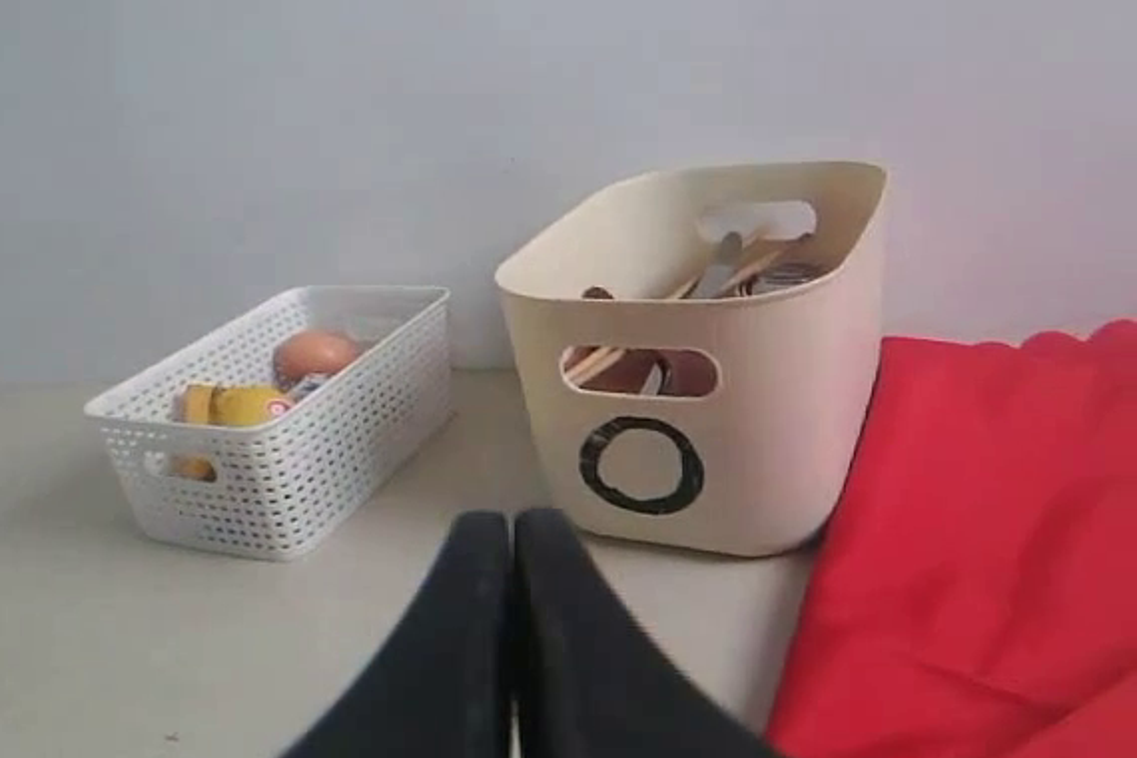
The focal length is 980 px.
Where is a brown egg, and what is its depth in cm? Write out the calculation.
Position in the image: (314, 350)
Opposite edges: (274, 360), (355, 345)
Span in pixels = sqrt((355 - 274)**2 + (360 - 345)**2) = 82 px
Real span ~ 5.9 cm
Distance = focal length * real span / span in pixels = 980 * 5.9 / 82 = 70.5 cm
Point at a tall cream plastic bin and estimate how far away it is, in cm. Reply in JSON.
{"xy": [735, 469], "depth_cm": 46.2}
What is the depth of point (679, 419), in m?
0.46
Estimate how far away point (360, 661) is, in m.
0.47
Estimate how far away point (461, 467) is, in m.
0.63
